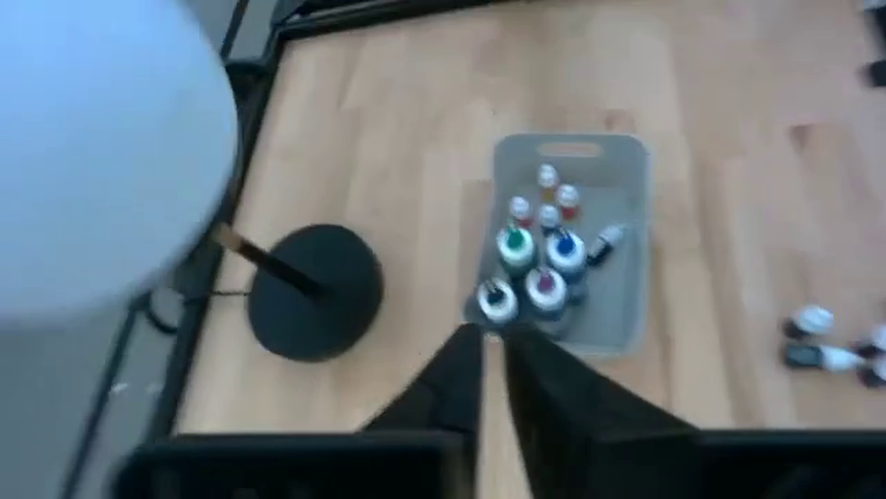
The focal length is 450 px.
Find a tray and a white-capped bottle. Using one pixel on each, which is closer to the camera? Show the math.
Tray: pixel (598, 160), depth: about 41.2 cm
White-capped bottle: pixel (496, 298), depth: about 33.9 cm
Depths: 33.9 < 41.2
Closer to the camera: white-capped bottle
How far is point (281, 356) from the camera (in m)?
0.45
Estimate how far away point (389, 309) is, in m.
0.47
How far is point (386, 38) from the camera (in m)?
0.63
